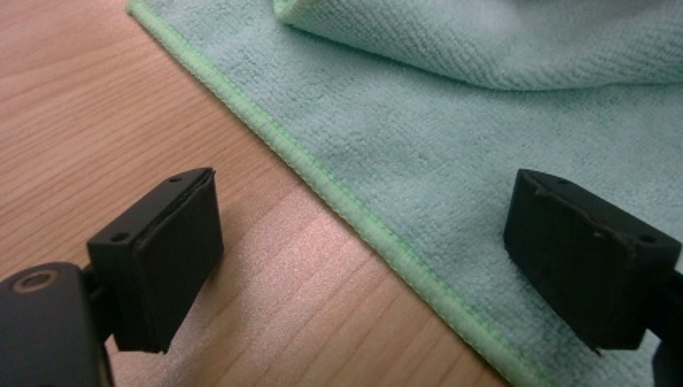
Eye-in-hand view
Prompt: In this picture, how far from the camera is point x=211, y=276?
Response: Roughly 9.5 centimeters.

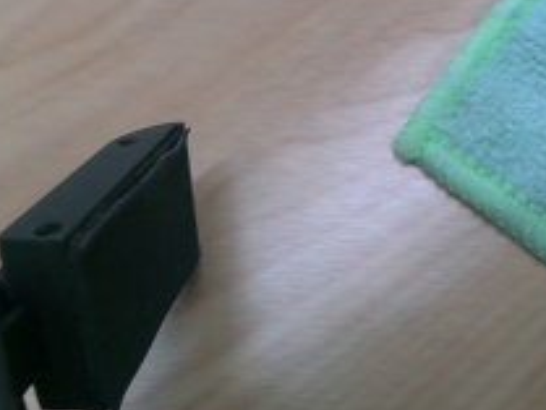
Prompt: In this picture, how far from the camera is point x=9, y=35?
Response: Roughly 12.6 centimeters.

